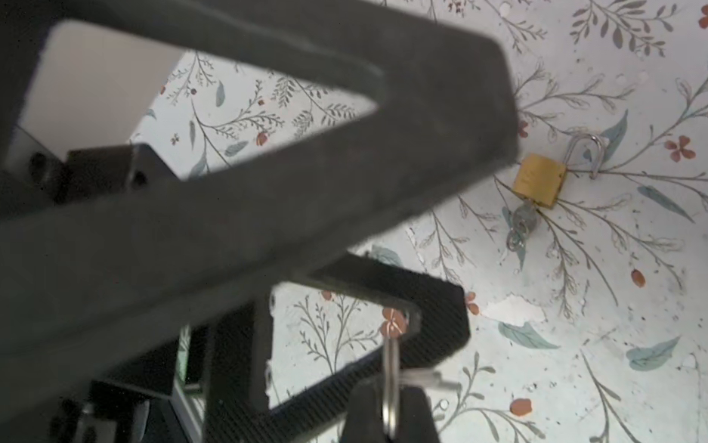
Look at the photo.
Input: Find out if the brass padlock at 539,181 is farther than 0.6m from the camera
Reply YES or NO.
Output: NO
Input: Find out if the point at 406,339 is farther than 0.3m from the camera
Reply YES or NO.
Output: NO
Input: Find out if the point at 595,66 is farther than 0.7m from the camera
Reply YES or NO.
Output: NO
Input: Find out if the point at 460,256 is farther than 0.5m from the camera
Reply YES or NO.
Output: NO
Input: Find out if the point at 573,125 is farther than 0.4m from the camera
Reply YES or NO.
Output: NO
Input: Find out if the point at 608,91 is farther than 0.5m from the camera
Reply YES or NO.
Output: NO
Input: Next: depth of the point at 619,175 minus depth of the point at 448,122. Use metres. No need to be exact.
Output: 0.22
Input: Quick check: how far is the point at 406,339 from the brass padlock at 539,181? Use metres. No need to be exact.
Output: 0.17
